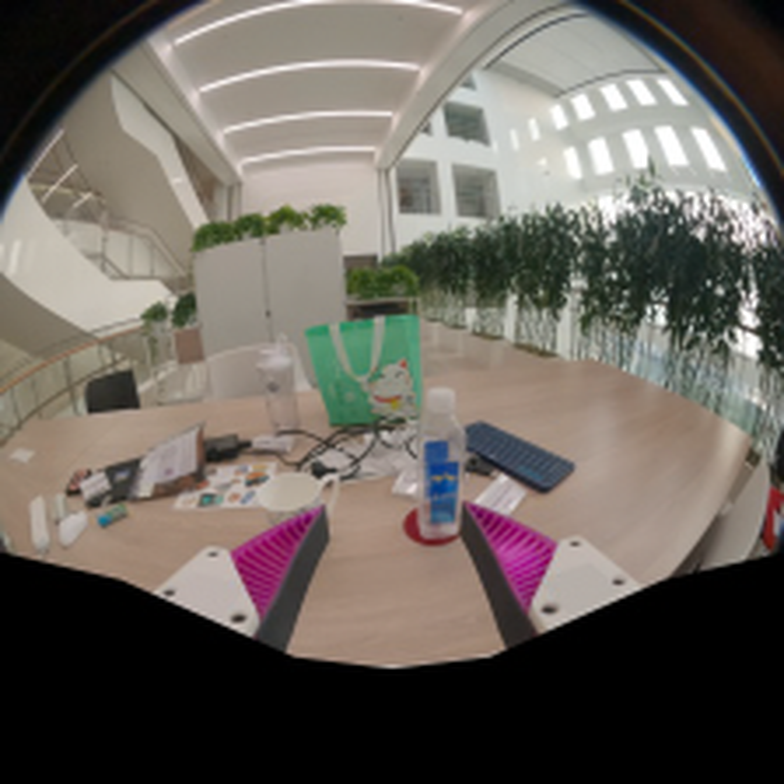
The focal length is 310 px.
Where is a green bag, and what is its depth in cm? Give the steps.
Position in the image: (369, 372)
Opposite edges: (320, 377), (416, 362)
Span in the image = √((416 - 320)² + (377 - 362)²) = 97 px
Real span ≈ 24.3 cm
Depth = focal length · real span / span in the image = 310 · 24.3 / 97 = 77.7 cm
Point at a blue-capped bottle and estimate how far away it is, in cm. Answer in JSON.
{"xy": [442, 439], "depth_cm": 33.5}
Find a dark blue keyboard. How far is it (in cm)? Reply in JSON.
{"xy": [523, 460], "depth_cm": 54.8}
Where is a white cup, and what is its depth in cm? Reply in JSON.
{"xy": [285, 495], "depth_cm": 36.2}
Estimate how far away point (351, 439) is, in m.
0.70
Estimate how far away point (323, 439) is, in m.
0.69
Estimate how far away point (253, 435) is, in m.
0.74
